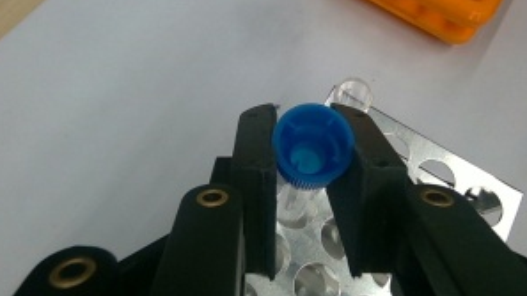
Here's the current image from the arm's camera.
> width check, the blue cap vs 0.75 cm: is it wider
yes
